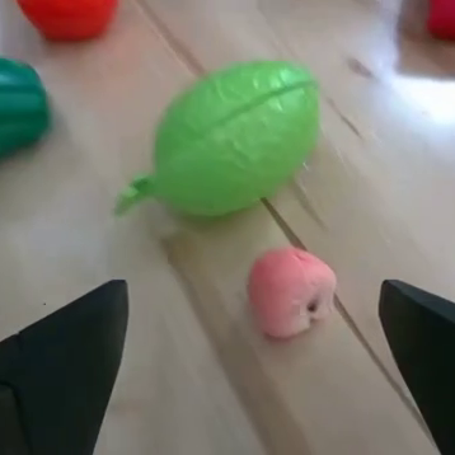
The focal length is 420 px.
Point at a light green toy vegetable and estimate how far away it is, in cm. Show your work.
Pixel: (238, 127)
Endpoints: (217, 73), (217, 215)
Span in the image = 215 − 73 = 142 px
Real span ≈ 4.8 cm
Distance = focal length × real span / span in the image = 420 × 4.8 / 142 = 14.2 cm
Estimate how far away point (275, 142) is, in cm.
13.5
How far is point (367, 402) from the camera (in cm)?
12.6
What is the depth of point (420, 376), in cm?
9.0
